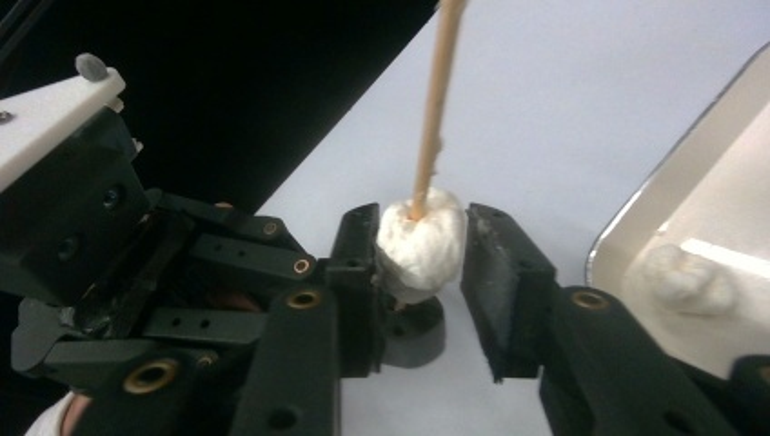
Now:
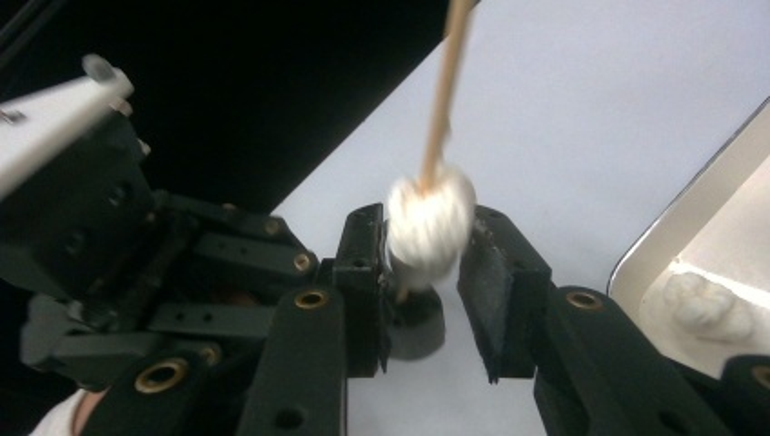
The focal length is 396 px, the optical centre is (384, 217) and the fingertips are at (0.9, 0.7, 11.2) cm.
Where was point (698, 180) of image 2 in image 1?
[680, 147]
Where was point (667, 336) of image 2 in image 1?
[648, 313]
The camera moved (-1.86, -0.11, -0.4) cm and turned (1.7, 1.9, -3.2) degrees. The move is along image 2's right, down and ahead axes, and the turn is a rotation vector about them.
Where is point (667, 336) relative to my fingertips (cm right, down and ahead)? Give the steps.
Match in image 1: (648, 313)
Lens distortion: small
Without the rotation = (648, 313) rotated by (-1.7, -1.9, 3.2) degrees = (626, 337)
Disparity in x = 626 - 667 = -41 px
Pixels from centre = 626 - 384 = 242 px
Depth = (focal length * move right - pixels from centre * move ahead) / disparity = (396 * (-1.86) - 242 * (-0.4)) / (-41) = (-736.56 - (-96.8)) / (-41) = -639.76 / (-41) = 15.6 cm
Right of the camera ~ 11.3 cm
Down from the camera ~ 4.8 cm
From the fingertips = (right, down, depth) - fingertips = (11.3, 4.8, 15.6) - (0.9, 0.7, 11.2) = (10.4, 4.1, 4.4) cm
Would the fingertips close on that exact spot? no
